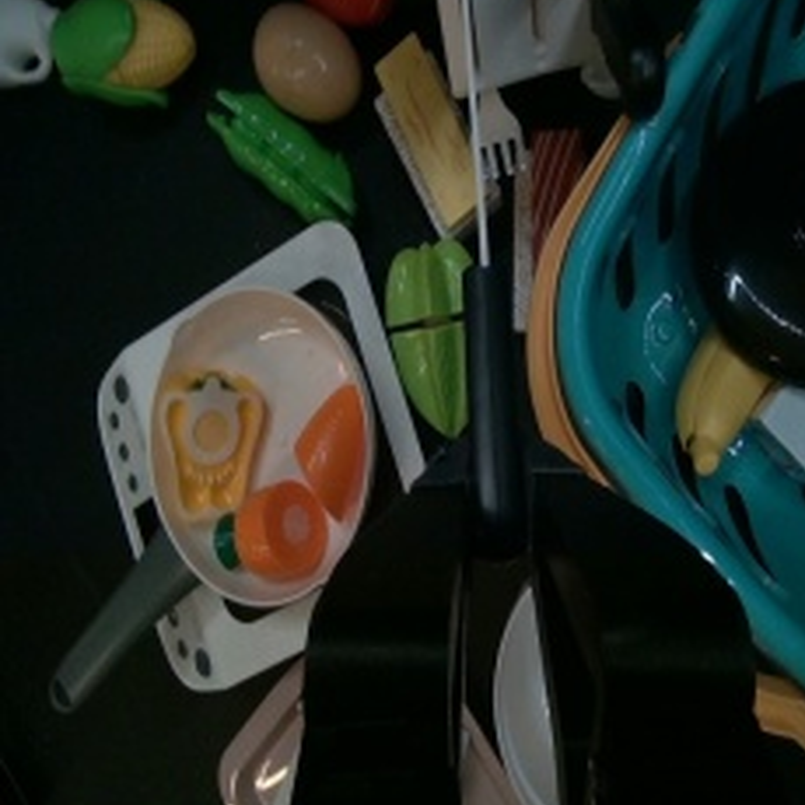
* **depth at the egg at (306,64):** 27.3 centimetres
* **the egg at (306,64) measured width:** 5.4 centimetres
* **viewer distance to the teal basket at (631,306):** 27.2 centimetres
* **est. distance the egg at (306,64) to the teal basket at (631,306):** 18.6 centimetres
